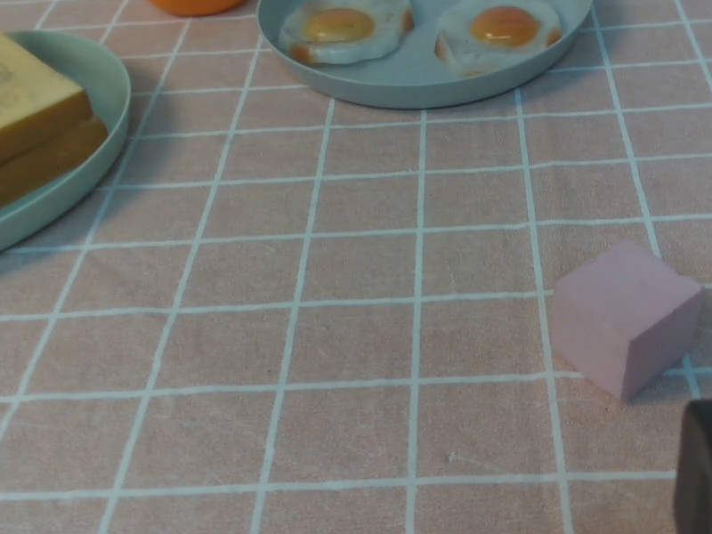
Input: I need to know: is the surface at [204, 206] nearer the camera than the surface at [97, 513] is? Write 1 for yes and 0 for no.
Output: 0
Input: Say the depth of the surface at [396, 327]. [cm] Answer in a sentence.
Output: It's roughly 30.8 centimeters from the lens.
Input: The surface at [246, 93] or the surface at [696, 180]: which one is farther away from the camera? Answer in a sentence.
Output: The surface at [246, 93] lies farther out.
